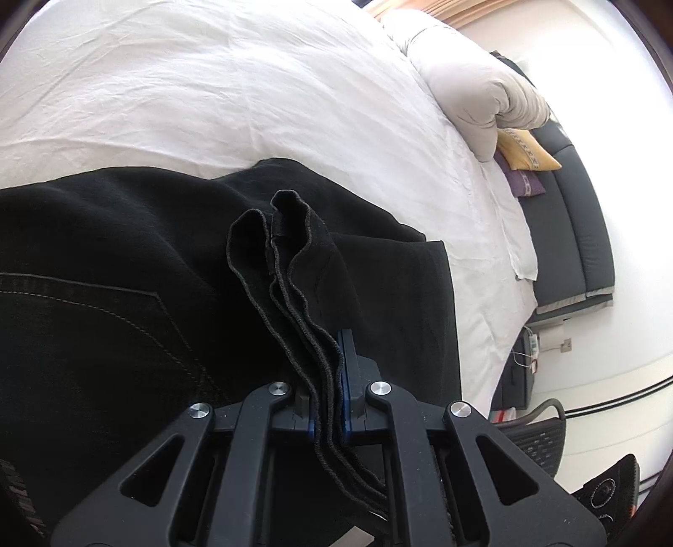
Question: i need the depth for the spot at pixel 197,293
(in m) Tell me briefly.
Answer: The spot at pixel 197,293 has a depth from the camera of 0.110 m.

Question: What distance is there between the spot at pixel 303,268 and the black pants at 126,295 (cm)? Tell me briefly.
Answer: The distance from the spot at pixel 303,268 to the black pants at 126,295 is 8.4 cm.

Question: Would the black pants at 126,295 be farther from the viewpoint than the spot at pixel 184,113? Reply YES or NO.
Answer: NO

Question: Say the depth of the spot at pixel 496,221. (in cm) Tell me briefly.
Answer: The distance from the camera to the spot at pixel 496,221 is 91.2 cm.

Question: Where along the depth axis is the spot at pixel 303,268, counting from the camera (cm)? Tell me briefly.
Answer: The depth of the spot at pixel 303,268 is 12.1 cm.

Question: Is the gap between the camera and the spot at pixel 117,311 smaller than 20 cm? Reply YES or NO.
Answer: YES

